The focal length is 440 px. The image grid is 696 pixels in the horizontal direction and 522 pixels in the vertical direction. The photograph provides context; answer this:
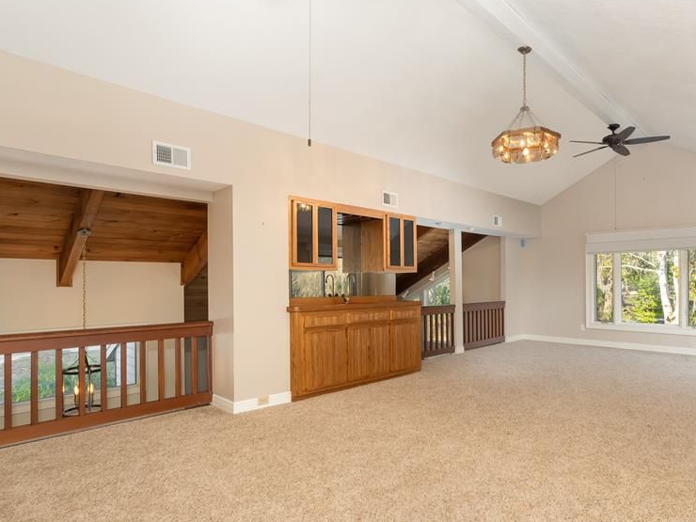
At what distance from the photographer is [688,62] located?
3.26 m

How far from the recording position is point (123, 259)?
6553 mm

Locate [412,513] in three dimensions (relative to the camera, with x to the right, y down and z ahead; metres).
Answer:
(0.34, 1.32, 2.20)

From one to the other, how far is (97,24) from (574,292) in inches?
311

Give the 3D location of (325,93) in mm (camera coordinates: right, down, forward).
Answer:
(-185, -1597, 4295)

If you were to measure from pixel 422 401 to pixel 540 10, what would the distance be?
3.57m

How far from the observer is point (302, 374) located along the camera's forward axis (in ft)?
15.0

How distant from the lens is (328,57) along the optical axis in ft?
12.9

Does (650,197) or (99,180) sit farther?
(650,197)

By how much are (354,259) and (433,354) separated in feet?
7.73

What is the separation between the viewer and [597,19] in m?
3.06

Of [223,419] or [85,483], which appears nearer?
[85,483]

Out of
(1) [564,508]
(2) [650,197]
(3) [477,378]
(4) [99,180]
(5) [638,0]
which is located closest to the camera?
(1) [564,508]

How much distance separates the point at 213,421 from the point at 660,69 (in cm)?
500

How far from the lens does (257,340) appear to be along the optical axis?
14.3ft

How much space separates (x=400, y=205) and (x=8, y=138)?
3.87m

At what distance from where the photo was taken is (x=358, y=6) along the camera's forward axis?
3503mm

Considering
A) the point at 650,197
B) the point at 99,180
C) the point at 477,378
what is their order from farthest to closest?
the point at 650,197
the point at 477,378
the point at 99,180

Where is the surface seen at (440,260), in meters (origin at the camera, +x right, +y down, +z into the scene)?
(2.07, -0.01, 9.41)

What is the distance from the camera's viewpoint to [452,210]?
6.55 m

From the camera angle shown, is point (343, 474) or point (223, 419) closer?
point (343, 474)

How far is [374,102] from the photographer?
4.58 meters

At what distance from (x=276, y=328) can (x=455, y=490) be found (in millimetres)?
2565
